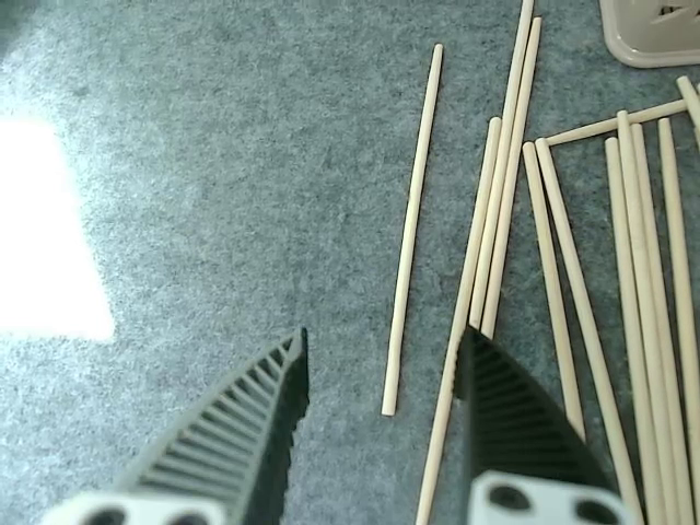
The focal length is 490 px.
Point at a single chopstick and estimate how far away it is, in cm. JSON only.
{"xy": [411, 230], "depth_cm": 24.1}
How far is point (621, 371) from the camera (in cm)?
21.2
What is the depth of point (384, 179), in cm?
25.4
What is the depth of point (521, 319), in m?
0.224
